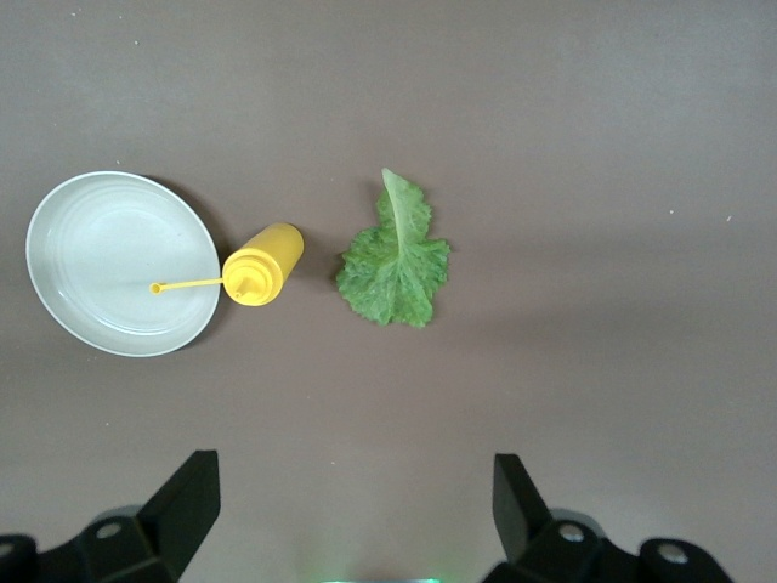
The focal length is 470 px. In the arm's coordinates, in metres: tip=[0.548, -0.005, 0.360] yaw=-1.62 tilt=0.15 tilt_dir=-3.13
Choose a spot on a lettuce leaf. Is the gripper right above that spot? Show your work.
Lettuce leaf: at (393, 261)
Going straight down, the gripper lands at: (374, 264)
Offset right in the image ~ 0.021 m
Offset up in the image ~ 0.003 m
Image right, in the arm's axes = (cos(yaw), sin(yaw)) = (cos(-1.62), sin(-1.62)) = (-0.049, -0.999)
Image up, in the arm's axes = (-sin(yaw), cos(yaw)) = (0.999, -0.049)
Move = offset right * image right + offset up * image up = 0.021 * (-0.049, -0.999) + 0.003 * (0.999, -0.049) = (0.002, -0.021) m
Target = tip + move = (0.548, -0.005) + (0.002, -0.021) = (0.550, -0.026) m
Distance to move = sqrt(0.002**2 + (-0.021)**2) = 0.021 m
Lined up (within 0.02 m)? 0.021 >= 0.02, so no
